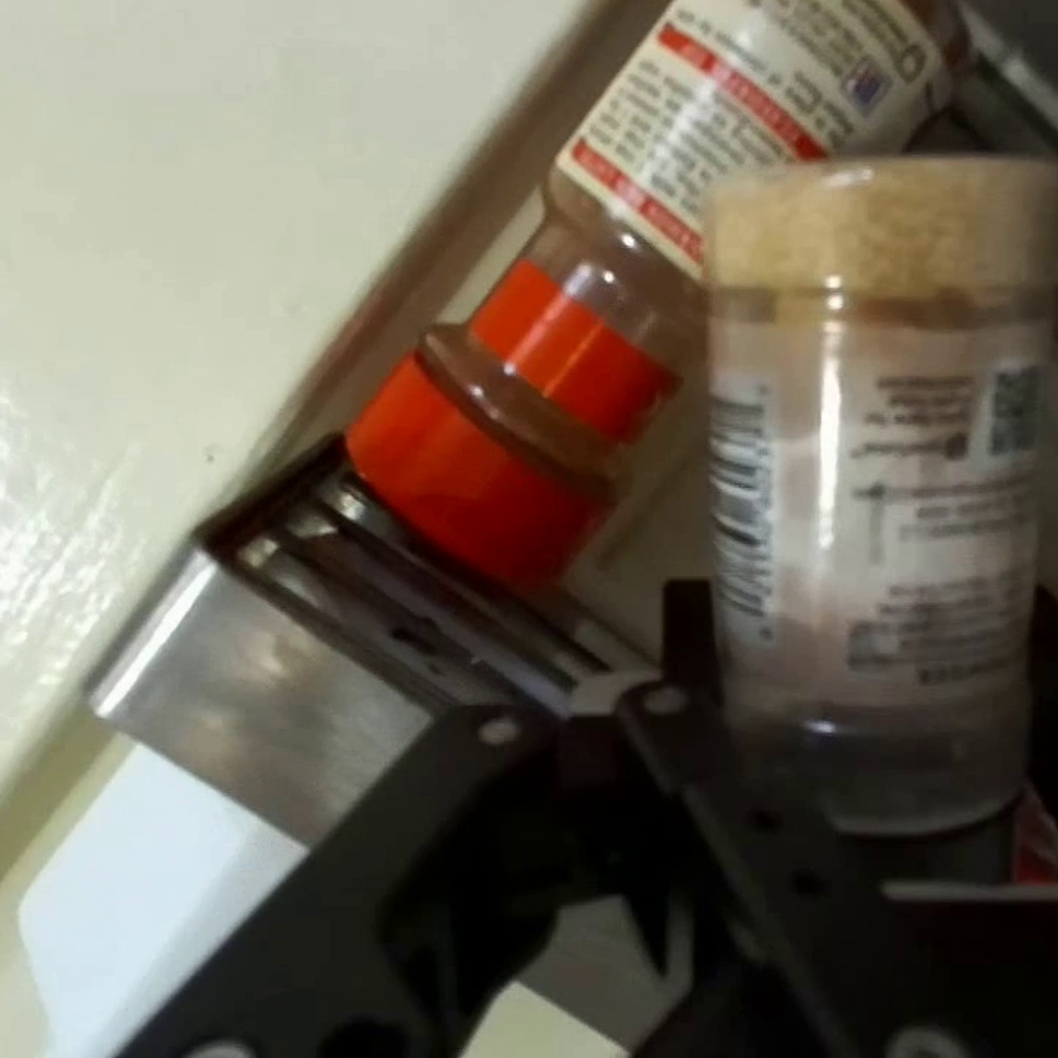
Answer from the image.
From one end to the other, the spice bottle at (883, 259) is roughly 8.0 cm.
From the viewpoint of this photo, the spice bottle at (883, 259) is 11.7 cm away.
The real-world width of the spice bottle at (883, 259) is close to 3.9 cm.
